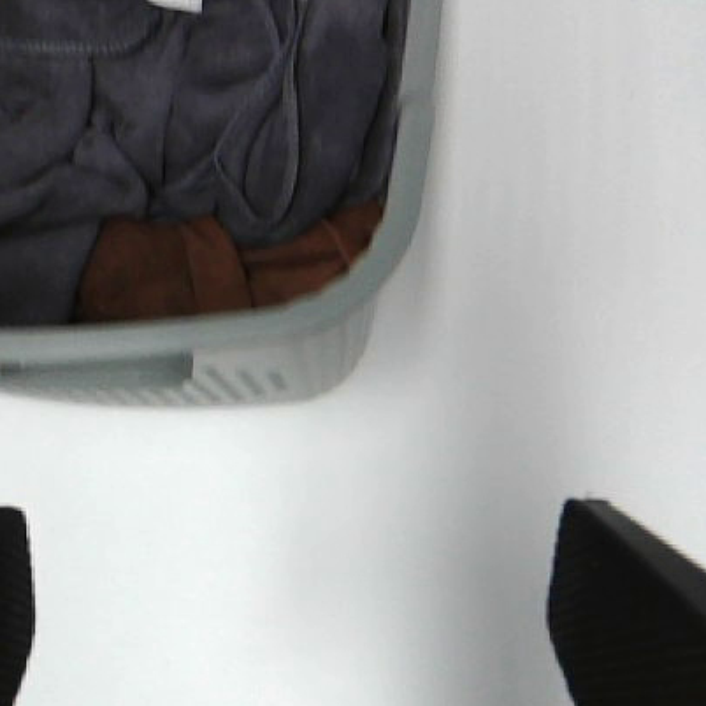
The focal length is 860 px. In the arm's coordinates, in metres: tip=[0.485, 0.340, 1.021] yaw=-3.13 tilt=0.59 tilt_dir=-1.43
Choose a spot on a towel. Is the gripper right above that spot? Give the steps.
Towel: at (118, 130)
Going straight down, the gripper lands at: (329, 540)
Gap right in the picture ≈ -0.100 m
Gap up in the picture ≈ 0.189 m
Picture right, in the arm's axes = (cos(yaw), sin(yaw)) = (cos(-3.13), sin(-3.13)) = (-1.000, -0.012)
Picture up, in the arm's axes = (-sin(yaw), cos(yaw)) = (0.012, -1.000)
Move = gap right * picture right + gap up * picture up = -0.100 * (-1.000, -0.012) + 0.189 * (0.012, -1.000) = (0.102, -0.188) m
Target = tip + move = (0.485, 0.340) + (0.102, -0.188) = (0.587, 0.152) m
Length of the move = sqrt(0.102^2 + (-0.188)^2) = 0.214 m
Lined up (within 0.02 m)? 0.214 >= 0.02, so no
